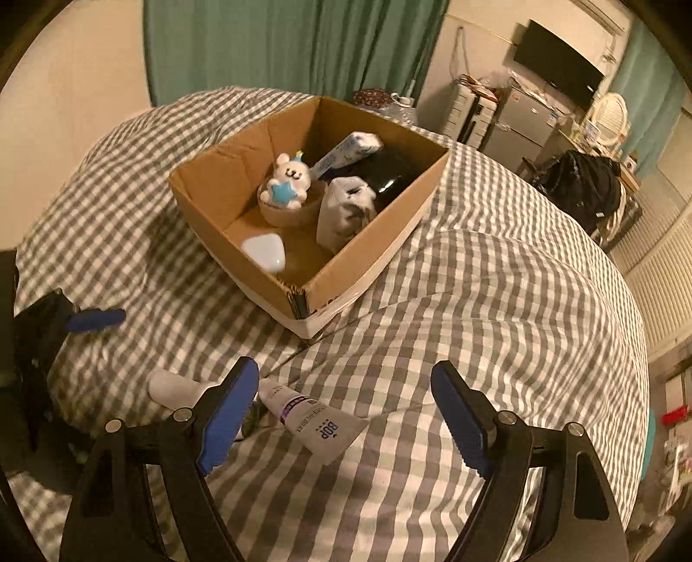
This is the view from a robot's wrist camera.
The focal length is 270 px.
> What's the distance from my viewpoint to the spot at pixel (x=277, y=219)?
The spot at pixel (x=277, y=219) is at a depth of 11.0 inches.
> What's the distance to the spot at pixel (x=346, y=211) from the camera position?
From the lens, the spot at pixel (x=346, y=211) is about 8.8 inches away.
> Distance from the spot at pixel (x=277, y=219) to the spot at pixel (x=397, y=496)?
The distance from the spot at pixel (x=397, y=496) to the spot at pixel (x=277, y=219) is 10.7 inches.
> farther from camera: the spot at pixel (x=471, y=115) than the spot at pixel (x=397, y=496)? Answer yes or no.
yes
